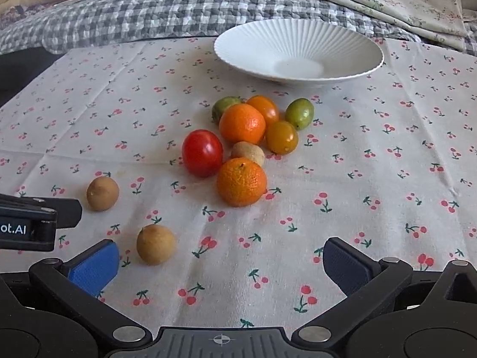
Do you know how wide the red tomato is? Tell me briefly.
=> Looks like 33 millimeters.
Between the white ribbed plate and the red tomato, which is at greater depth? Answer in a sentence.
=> The white ribbed plate is farther.
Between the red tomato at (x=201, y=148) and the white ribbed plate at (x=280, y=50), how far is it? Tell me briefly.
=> 248 millimeters
